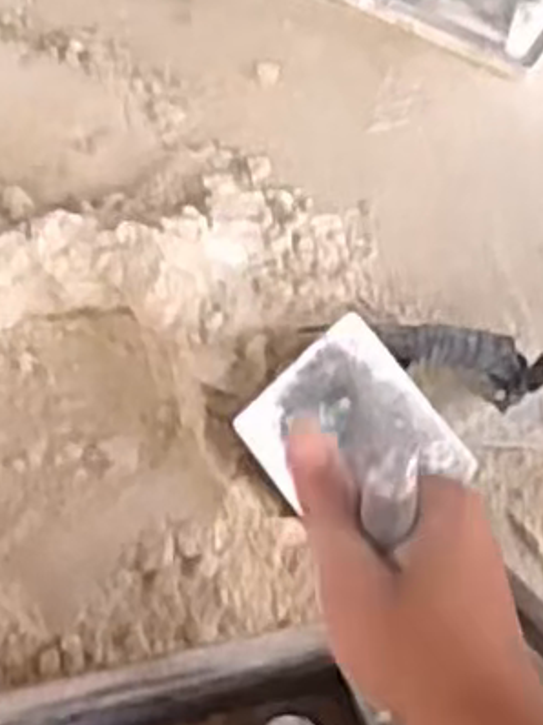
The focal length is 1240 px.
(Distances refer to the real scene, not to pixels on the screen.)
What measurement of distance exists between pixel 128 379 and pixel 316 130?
24.8 cm

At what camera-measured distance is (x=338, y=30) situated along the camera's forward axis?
960 millimetres

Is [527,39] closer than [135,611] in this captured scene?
No

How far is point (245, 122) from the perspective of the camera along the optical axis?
927 millimetres

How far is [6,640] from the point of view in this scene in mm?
713

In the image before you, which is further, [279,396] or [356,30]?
[356,30]

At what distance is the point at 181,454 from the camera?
30.60 inches

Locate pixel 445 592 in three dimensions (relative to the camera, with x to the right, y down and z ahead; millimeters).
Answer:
(60, 80, 428)

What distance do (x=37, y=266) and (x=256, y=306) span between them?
14.3cm

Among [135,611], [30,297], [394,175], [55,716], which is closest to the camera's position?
[55,716]

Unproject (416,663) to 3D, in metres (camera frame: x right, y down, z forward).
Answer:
(0.049, 0.103, 0.420)

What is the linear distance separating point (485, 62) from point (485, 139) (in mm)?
66

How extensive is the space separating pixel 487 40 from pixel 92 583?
0.512 metres

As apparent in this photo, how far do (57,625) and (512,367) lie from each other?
1.048 feet

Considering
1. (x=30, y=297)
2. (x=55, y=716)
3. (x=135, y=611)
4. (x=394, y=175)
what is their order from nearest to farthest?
(x=55, y=716)
(x=135, y=611)
(x=30, y=297)
(x=394, y=175)

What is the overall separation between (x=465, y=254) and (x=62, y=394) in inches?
11.79

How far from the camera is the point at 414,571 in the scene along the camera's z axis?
43.2cm

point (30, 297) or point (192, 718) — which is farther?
point (30, 297)

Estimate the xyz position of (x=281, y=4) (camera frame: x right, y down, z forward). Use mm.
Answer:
(8, -277, 973)

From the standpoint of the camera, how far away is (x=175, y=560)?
72.8cm

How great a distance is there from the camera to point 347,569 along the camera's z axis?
43.4 centimetres

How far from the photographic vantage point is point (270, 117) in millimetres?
929

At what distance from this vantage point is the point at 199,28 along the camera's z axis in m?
0.972
